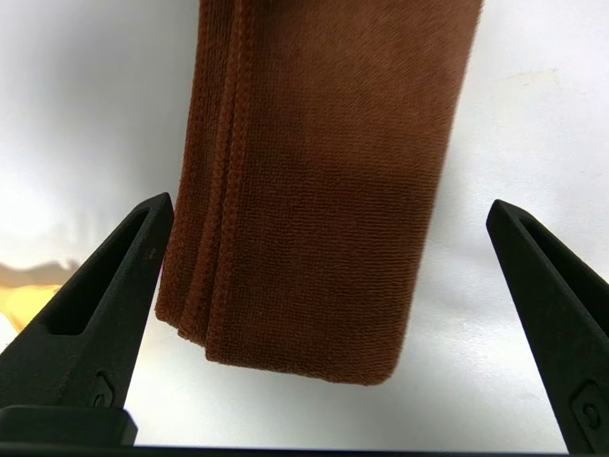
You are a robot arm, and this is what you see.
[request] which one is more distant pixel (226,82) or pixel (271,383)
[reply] pixel (271,383)
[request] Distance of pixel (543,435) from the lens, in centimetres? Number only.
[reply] 18.2
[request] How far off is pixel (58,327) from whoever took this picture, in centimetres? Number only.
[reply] 8.0
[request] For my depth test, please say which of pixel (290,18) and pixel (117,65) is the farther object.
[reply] pixel (117,65)
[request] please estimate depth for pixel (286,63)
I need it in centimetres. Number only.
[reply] 15.5
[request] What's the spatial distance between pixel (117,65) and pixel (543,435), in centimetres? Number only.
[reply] 24.8
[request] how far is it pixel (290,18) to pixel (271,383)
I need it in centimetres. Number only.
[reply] 15.4
